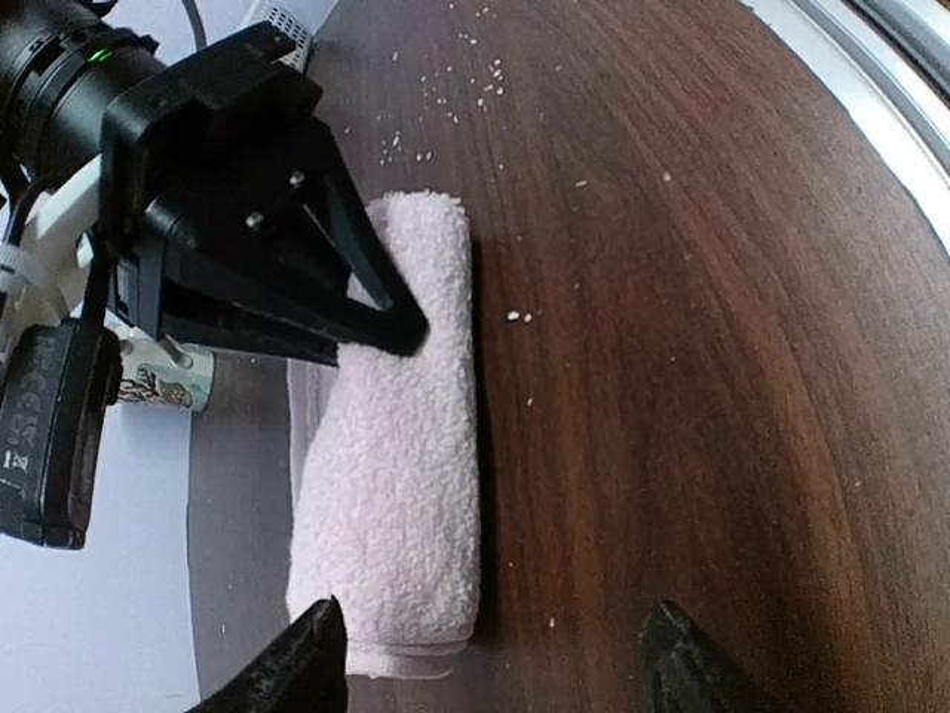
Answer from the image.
claw alignment to the pink towel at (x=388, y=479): 3cm left, then 0cm up.
end effector to the pink towel axial: 5cm.
